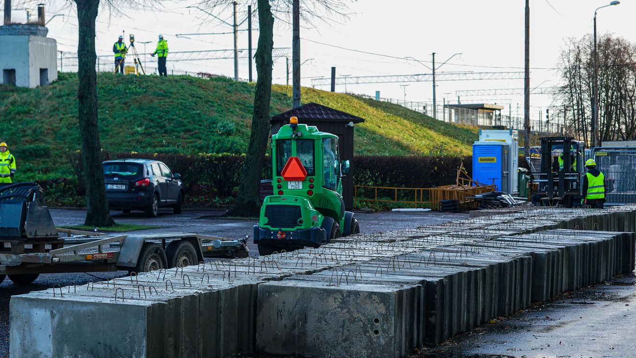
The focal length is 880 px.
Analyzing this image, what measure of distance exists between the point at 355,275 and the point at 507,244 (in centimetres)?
378

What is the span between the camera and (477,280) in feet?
29.8

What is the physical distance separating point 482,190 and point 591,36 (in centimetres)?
4133

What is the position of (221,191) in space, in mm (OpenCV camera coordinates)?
(-3520, 444, 32297)

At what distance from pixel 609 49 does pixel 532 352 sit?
208 ft

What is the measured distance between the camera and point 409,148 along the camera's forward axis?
185ft

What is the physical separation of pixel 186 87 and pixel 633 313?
149ft

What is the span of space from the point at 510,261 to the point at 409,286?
2.49 meters

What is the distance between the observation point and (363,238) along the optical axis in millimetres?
12370

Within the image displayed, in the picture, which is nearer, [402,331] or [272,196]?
[402,331]

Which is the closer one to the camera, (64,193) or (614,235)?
(614,235)

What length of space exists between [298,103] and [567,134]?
1948 inches

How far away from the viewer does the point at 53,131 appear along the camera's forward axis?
43.5 meters

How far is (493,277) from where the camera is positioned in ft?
31.2

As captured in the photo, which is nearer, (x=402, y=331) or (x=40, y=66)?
(x=402, y=331)

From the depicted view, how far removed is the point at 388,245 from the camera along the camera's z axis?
11543 mm

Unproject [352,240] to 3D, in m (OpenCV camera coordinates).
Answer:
(0.48, 0.84, 12.21)

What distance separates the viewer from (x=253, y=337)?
7.99 meters

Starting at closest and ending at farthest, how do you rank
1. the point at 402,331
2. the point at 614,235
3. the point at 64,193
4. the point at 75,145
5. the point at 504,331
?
the point at 402,331 → the point at 504,331 → the point at 614,235 → the point at 64,193 → the point at 75,145

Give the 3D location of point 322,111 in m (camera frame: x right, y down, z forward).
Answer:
(0.15, -2.07, 27.02)

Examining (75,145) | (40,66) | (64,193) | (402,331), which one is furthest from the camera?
(40,66)

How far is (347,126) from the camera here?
2711 centimetres

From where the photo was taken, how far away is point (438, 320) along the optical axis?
824 centimetres
